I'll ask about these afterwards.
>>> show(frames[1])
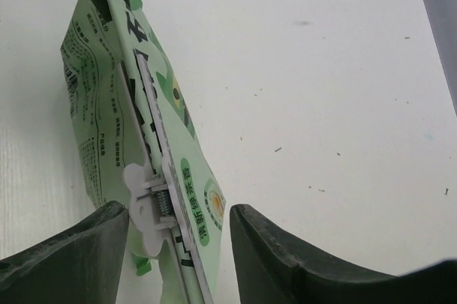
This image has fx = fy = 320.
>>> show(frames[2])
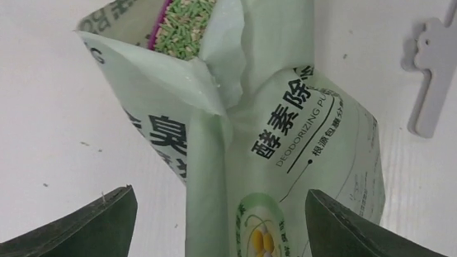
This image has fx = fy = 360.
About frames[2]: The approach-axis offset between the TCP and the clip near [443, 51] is 19 cm.
